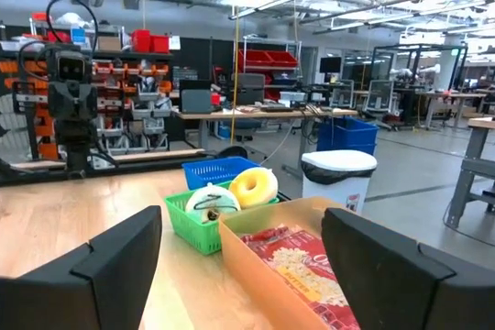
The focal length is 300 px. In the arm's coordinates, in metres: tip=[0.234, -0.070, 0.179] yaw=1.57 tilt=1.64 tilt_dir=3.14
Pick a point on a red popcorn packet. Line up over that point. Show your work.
Red popcorn packet: pixel (294, 253)
Going straight down, the gripper lands: below the picture
Offset right in the picture ≈ 0.097 m
Offset up in the picture ≈ 0.225 m
Picture right, in the arm's axes = (cos(yaw), sin(yaw)) = (cos(1.57), sin(1.57)) = (0.001, 1.000)
Picture up, in the arm's axes = (-sin(yaw), cos(yaw)) = (-1.000, 0.001)
Move = offset right × picture right + offset up × picture up = 0.097 × (0.001, 1.000) + 0.225 × (-1.000, 0.001) = (-0.225, 0.097) m
New position = tip + move = (0.234, -0.070) + (-0.225, 0.097) = (0.009, 0.027) m
Distance to move = √((-0.225)² + 0.097²) = 0.245 m
Lined up already (within 0.02 m)? 0.245 ≥ 0.02, so no
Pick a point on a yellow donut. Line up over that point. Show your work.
Yellow donut: pixel (253, 188)
Going straight down, the gripper lands: below the picture
Offset right in the picture ≈ 0.061 m
Offset up in the picture ≈ 0.356 m
Picture right, in the arm's axes = (cos(yaw), sin(yaw)) = (cos(1.57), sin(1.57)) = (0.001, 1.000)
Picture up, in the arm's axes = (-sin(yaw), cos(yaw)) = (-1.000, 0.001)
Move = offset right × picture right + offset up × picture up = 0.061 × (0.001, 1.000) + 0.356 × (-1.000, 0.001) = (-0.356, 0.061) m
New position = tip + move = (0.234, -0.070) + (-0.356, 0.061) = (-0.122, -0.009) m
Distance to move = √((-0.356)² + 0.061²) = 0.361 m
Lined up already (within 0.02 m)? 0.361 ≥ 0.02, so no
